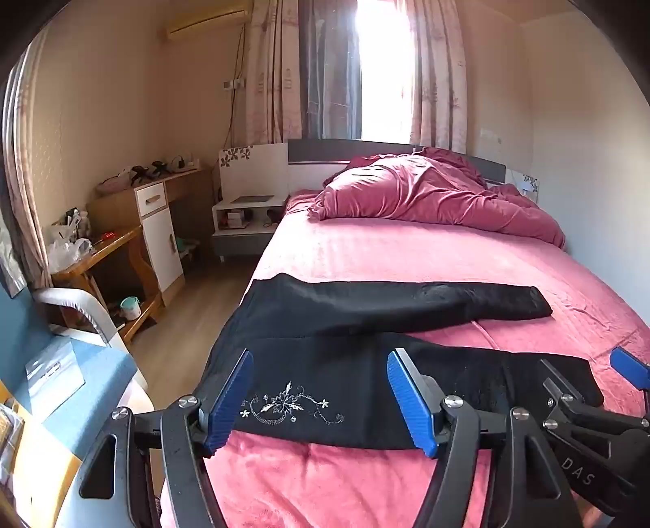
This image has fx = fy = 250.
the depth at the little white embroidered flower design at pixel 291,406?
0.33 m
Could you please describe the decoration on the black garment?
It has a pale, swirling floral design with curling sprigs.
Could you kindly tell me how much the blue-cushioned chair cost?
I can't tell from the photo what the chair cost.
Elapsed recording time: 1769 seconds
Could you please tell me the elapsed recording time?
The elapsed recording time is 1769 seconds.
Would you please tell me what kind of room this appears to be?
It appears to be a bedroom, with a bed, a desk and a curtained window.
